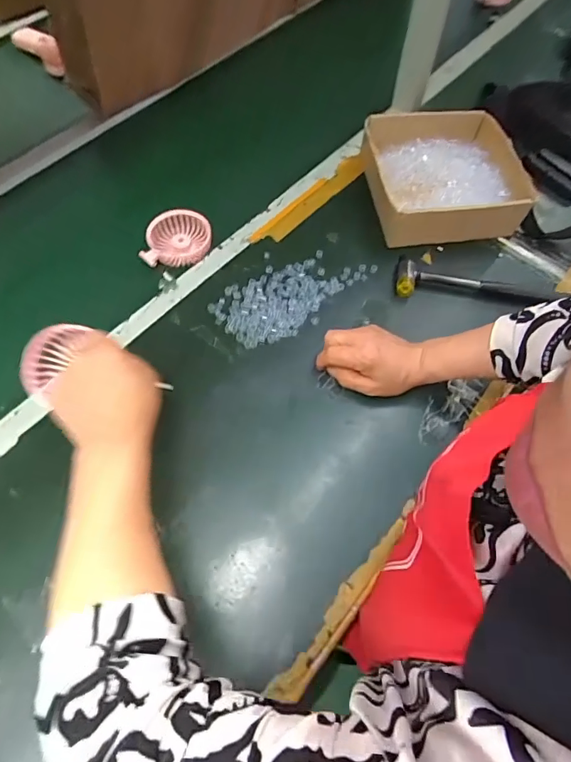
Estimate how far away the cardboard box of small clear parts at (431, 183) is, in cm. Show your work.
Edges: (365, 178), (530, 178)
True size ≈ 25.9 cm
Apparent size = 530 - 365 = 165 px
Focal length ≈ 460 px
Distance = focal length · true size / apparent size = 460 · 25.9 / 165 = 72.2 cm
